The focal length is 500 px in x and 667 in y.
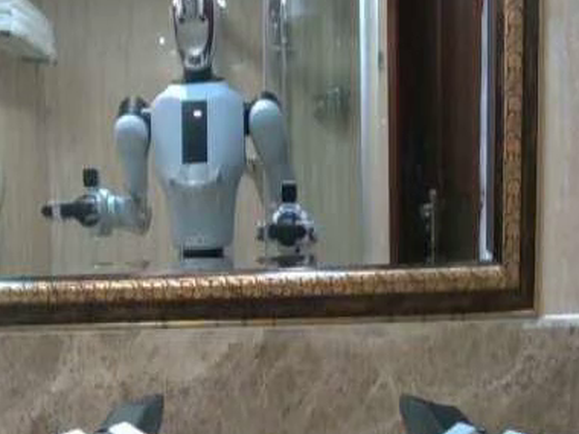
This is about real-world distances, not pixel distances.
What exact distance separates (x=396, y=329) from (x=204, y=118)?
944 mm

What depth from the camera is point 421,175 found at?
5.791 feet

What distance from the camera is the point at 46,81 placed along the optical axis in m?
2.969

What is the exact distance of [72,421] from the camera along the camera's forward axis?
0.650 m

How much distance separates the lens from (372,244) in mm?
2164

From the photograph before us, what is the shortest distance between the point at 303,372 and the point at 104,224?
0.886 m

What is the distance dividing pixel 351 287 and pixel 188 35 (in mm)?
991

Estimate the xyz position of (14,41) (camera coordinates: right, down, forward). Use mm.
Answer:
(-1442, -688, 2538)

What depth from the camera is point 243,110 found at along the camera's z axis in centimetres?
150.1

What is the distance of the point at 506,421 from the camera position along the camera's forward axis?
64.6cm

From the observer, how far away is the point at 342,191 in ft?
10.372

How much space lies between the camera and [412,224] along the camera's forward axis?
5.842 ft

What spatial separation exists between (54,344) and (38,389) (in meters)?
0.051

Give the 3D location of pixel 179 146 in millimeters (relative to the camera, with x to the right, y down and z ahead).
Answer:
(-323, -151, 1438)

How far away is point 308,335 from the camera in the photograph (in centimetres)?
65.2

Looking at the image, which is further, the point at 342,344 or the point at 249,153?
the point at 249,153

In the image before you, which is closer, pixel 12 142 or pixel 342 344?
pixel 342 344

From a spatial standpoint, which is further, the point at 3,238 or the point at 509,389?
the point at 3,238

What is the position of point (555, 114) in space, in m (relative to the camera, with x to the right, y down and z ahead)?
(0.334, -0.095, 0.651)

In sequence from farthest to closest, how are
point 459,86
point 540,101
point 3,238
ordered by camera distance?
point 3,238
point 459,86
point 540,101

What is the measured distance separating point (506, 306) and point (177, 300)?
424mm

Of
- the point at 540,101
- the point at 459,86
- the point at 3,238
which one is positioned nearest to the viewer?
the point at 540,101

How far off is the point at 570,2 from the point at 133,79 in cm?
263.2
